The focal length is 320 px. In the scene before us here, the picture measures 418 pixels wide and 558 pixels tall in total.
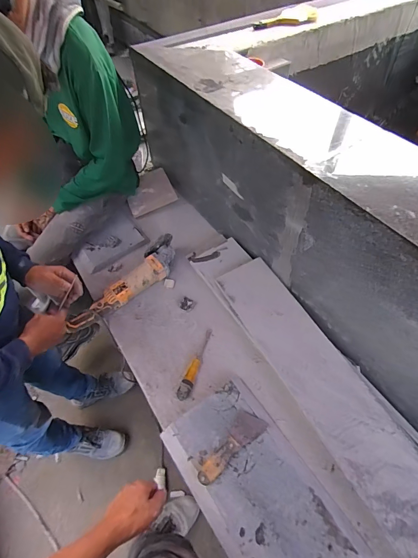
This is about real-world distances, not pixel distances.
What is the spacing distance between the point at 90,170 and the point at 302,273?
0.70 m

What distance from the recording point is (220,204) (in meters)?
0.99

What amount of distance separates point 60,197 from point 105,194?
135mm

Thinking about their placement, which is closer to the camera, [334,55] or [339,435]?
[339,435]

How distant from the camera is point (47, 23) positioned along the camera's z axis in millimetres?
748

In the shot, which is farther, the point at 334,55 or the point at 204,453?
the point at 334,55

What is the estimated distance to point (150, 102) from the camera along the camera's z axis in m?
1.12

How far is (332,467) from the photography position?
0.68 metres

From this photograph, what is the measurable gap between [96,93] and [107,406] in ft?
4.27

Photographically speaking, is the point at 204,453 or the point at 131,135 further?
the point at 131,135

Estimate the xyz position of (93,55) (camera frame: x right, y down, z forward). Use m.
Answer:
(-0.281, -0.545, 0.779)

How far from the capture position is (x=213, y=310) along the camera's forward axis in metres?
0.90

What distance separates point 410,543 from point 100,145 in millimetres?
1119

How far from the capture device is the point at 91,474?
54.28 inches

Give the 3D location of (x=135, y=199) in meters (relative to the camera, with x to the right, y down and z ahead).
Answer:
(-0.272, -0.294, 1.178)

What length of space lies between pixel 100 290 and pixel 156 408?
41.6 centimetres

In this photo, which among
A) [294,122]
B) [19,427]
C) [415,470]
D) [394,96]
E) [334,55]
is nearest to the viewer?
[415,470]

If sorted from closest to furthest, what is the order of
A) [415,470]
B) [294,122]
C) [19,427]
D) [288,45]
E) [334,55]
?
[415,470]
[294,122]
[19,427]
[288,45]
[334,55]

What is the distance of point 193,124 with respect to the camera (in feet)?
2.91

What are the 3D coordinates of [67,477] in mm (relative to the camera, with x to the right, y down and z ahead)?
(-606, 853, 1367)

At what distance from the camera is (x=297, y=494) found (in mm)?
628

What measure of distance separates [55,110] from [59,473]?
1410 mm

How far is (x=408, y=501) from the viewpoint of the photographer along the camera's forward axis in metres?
0.57
